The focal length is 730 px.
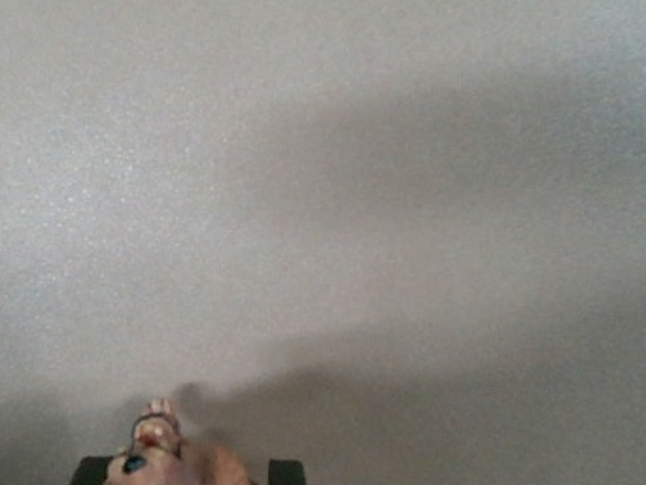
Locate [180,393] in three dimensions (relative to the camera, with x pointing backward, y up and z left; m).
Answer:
(-0.193, -0.041, 0.038)

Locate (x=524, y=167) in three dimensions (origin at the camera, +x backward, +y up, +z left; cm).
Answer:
(-18.7, 1.8, -4.9)

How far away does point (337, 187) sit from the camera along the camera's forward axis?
18.7 centimetres

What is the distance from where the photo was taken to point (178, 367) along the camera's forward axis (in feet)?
0.63

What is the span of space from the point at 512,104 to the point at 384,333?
0.07m

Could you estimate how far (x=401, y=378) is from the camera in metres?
0.19

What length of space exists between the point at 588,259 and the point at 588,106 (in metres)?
0.04

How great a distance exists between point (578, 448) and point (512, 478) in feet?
0.06

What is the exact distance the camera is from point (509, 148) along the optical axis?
0.611 feet

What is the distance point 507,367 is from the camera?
0.19 m

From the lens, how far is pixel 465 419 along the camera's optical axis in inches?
7.58

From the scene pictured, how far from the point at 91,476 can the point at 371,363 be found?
0.08 metres

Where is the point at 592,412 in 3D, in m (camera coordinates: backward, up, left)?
(-0.192, -0.043, -0.067)

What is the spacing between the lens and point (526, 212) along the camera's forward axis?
188mm

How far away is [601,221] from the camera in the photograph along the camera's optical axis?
0.616 ft

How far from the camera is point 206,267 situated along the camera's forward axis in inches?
7.46

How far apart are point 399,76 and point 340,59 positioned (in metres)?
0.01

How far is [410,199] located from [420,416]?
5.6 cm
